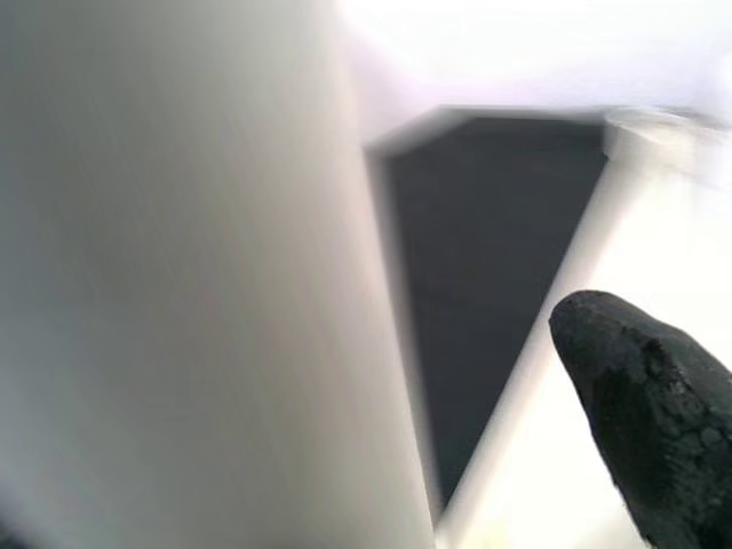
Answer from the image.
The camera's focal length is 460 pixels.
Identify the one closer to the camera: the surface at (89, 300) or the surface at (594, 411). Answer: surface at (594, 411)
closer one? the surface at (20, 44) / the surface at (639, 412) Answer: surface at (639, 412)
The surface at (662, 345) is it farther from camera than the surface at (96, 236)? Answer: no
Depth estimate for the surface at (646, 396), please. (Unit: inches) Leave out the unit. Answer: 2.7
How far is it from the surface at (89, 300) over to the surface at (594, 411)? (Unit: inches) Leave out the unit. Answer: 4.9
